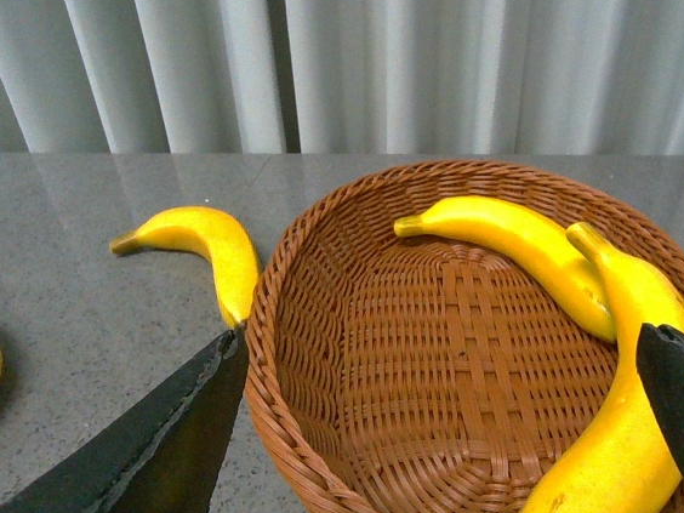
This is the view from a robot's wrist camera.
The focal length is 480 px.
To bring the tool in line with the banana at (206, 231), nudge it left.
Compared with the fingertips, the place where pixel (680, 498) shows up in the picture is lower.
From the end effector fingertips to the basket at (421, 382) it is 0.19 meters.
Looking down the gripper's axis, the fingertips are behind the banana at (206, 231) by 0.26 meters.
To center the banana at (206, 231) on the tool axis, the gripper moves 0.16 meters to the left and 0.13 meters down.
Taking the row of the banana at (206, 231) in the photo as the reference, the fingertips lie below it.
